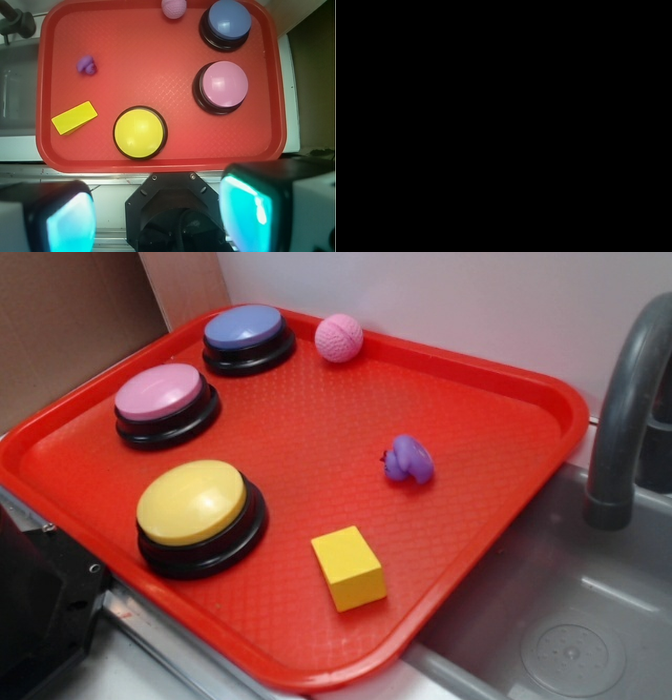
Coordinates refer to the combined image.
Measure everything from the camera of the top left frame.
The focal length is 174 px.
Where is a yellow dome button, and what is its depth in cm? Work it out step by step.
Position in the image: (139, 131)
Edges: (113, 133), (166, 133)
Size in pixels = 166 - 113 = 53 px
Physical size ≈ 8.0 cm
Depth = focal length × physical size / size in pixels = 174 × 8.0 / 53 = 26.3 cm
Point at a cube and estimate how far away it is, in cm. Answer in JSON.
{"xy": [75, 117], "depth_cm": 27.3}
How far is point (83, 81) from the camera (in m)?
0.30
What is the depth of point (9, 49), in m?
0.31
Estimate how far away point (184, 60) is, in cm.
30.1
